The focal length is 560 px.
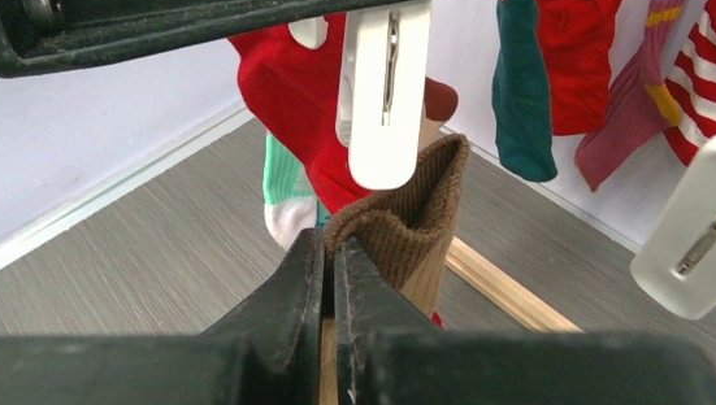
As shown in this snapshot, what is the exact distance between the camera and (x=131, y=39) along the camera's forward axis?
0.087m

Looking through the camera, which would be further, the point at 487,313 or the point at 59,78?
the point at 59,78

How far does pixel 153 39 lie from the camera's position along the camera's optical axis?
89mm

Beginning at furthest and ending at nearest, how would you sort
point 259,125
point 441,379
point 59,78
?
point 259,125 → point 59,78 → point 441,379

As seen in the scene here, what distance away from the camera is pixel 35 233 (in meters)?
0.679

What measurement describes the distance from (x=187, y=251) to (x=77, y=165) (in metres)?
0.227

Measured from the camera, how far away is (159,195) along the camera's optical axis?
2.273 ft

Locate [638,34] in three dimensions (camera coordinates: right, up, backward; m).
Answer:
(0.239, 0.143, -0.477)

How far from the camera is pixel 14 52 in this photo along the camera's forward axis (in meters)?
0.077

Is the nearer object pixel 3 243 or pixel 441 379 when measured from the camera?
pixel 441 379

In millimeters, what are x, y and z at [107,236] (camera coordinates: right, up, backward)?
(-296, -40, -654)

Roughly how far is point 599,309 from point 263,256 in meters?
0.357

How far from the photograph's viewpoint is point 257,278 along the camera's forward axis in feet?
2.012

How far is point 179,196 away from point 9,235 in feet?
0.774

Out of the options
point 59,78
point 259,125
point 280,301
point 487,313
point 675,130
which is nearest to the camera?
point 280,301

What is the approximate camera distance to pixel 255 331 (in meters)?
0.081

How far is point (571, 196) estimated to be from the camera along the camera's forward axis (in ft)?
2.186

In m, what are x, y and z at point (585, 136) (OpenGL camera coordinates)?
(0.228, 0.066, -0.569)

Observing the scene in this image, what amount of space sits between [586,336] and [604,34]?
1.631 feet

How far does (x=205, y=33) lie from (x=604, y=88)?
49.0cm

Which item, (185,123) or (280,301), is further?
(185,123)

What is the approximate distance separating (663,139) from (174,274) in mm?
521

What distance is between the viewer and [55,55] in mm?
82
